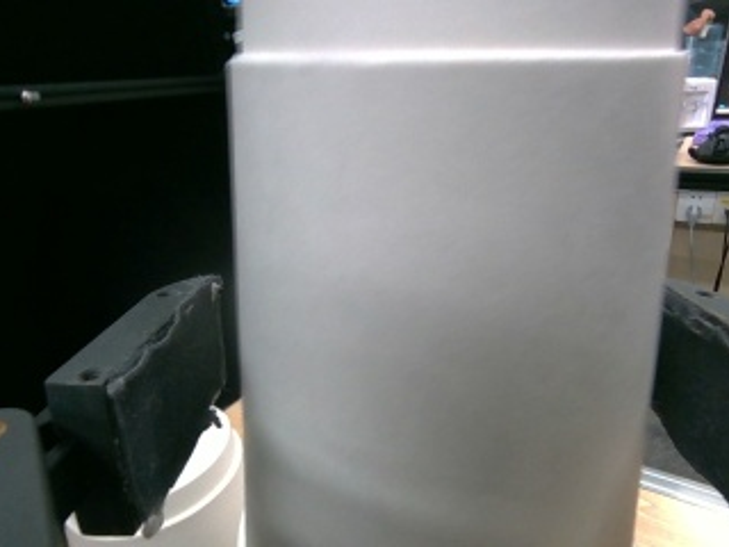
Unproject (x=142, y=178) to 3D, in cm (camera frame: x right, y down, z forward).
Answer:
(-49.9, -21.3, 113.4)

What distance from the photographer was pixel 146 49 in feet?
3.584

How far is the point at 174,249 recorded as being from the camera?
1238 millimetres

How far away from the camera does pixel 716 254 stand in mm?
1288

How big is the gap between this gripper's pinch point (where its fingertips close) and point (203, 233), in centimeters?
127.6

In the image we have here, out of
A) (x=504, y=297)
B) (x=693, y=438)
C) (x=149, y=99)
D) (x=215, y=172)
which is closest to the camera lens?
(x=504, y=297)

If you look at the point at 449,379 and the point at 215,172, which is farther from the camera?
the point at 215,172

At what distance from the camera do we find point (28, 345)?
3.258 feet

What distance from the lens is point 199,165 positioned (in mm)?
1255

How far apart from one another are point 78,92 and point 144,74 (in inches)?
6.47

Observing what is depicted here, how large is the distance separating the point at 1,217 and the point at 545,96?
3.618 ft

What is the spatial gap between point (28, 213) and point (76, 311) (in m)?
0.223

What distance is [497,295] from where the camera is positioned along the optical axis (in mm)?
52

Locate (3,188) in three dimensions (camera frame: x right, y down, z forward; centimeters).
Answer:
(-64.7, -15.4, 91.1)

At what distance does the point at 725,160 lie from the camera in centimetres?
121.8

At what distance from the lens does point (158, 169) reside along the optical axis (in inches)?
45.77

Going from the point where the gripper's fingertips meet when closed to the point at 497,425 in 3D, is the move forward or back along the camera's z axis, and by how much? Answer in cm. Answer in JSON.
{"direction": "back", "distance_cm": 5.5}

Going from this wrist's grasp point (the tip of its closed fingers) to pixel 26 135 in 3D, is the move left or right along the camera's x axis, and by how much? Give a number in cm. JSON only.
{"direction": "left", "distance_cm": 63.0}

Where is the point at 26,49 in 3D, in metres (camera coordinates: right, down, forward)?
(-0.603, -0.401, 0.904)

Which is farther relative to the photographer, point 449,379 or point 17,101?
point 17,101

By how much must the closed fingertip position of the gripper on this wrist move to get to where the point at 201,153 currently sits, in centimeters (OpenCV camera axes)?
(-41.9, -30.6, 114.2)

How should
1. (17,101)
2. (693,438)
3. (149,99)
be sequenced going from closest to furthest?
(693,438) → (17,101) → (149,99)

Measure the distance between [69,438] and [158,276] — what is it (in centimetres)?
123.9

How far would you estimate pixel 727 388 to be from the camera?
0.067 metres

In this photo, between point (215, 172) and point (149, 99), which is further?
point (215, 172)

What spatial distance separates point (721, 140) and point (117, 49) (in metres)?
1.451
